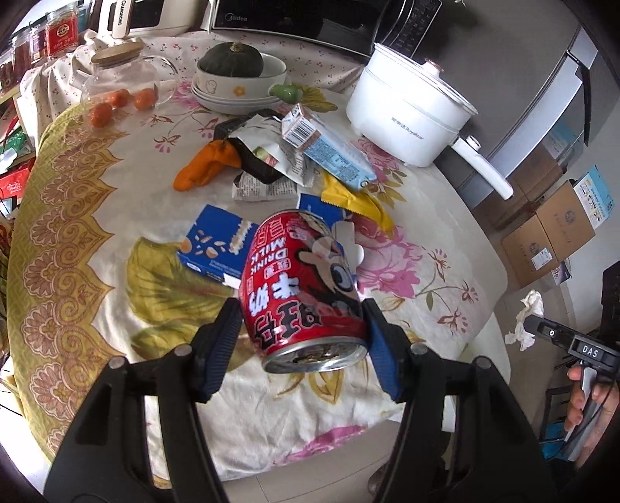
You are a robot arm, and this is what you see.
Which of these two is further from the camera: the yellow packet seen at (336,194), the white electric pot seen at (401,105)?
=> the white electric pot
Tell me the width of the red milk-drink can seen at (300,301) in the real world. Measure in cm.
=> about 5.4 cm
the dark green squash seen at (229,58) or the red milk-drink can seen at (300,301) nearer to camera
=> the red milk-drink can
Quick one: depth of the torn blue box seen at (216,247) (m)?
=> about 0.192 m
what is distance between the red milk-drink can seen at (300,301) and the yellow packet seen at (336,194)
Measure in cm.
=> about 18.2 cm
